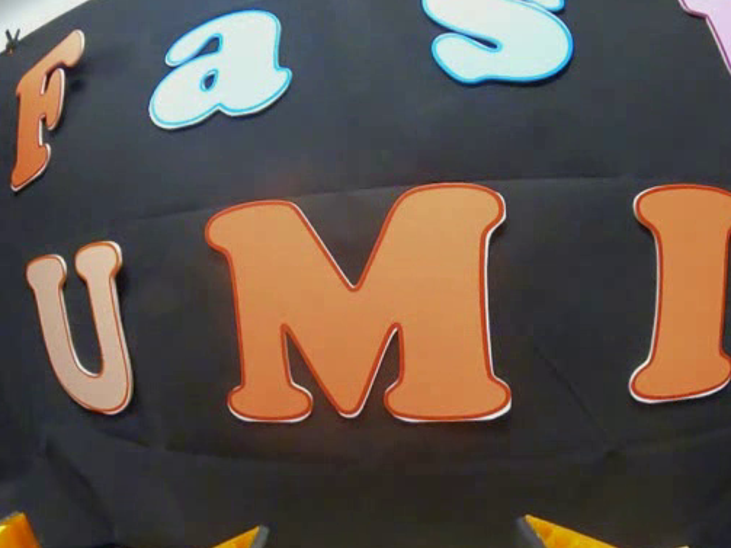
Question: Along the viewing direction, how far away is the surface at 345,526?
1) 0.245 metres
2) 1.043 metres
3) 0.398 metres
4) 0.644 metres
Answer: 4

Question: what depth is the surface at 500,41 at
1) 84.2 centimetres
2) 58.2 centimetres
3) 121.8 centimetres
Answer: 2

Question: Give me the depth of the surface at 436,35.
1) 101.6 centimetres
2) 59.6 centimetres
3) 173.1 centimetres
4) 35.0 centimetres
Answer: 2

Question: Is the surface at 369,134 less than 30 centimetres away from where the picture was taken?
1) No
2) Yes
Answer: 1

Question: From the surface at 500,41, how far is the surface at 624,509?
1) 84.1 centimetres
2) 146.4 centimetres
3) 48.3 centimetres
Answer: 1

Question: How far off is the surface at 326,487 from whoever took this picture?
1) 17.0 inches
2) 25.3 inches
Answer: 2

